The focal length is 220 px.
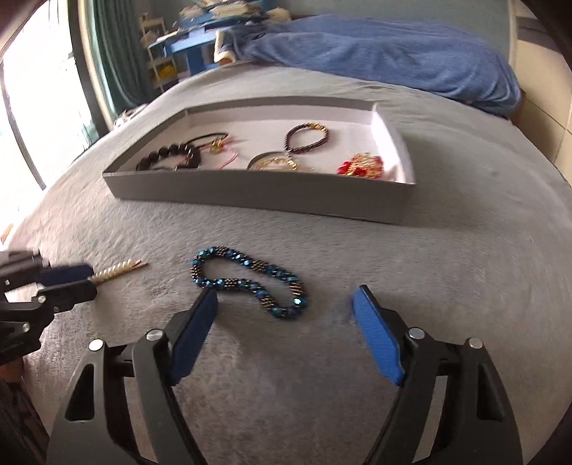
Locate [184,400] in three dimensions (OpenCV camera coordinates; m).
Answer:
(-0.050, 0.084, 0.079)

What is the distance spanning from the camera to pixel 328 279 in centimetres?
12.5

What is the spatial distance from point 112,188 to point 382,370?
27.4cm

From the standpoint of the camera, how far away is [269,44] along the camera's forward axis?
2.368 ft

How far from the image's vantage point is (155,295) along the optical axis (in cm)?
12.2

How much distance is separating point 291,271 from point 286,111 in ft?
0.784

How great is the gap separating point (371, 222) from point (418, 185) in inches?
3.12

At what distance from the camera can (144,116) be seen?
40.9 cm

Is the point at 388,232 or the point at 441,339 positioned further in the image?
the point at 388,232

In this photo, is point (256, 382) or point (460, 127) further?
point (460, 127)

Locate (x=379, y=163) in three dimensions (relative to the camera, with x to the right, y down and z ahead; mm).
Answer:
(78, -58, 168)

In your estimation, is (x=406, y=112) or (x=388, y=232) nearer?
(x=388, y=232)

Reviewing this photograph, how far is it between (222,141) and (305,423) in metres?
0.277

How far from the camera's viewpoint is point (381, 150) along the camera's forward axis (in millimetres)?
210

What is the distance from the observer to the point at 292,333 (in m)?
0.105

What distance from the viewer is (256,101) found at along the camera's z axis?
10.73 inches

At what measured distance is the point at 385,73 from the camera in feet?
2.045

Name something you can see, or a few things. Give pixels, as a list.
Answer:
- window [34, 105]
- blue beaded bracelet [250, 282]
